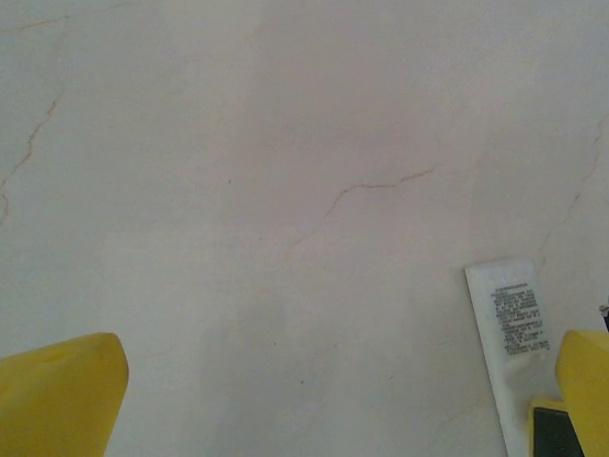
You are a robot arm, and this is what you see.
How far ahead of your fingertips is the white printed strip at x=519, y=344, counting only the way the gripper faces? 0.141 meters.
what sideways move puts the gripper in line with the white printed strip at x=519, y=344? Right by 0.119 meters.
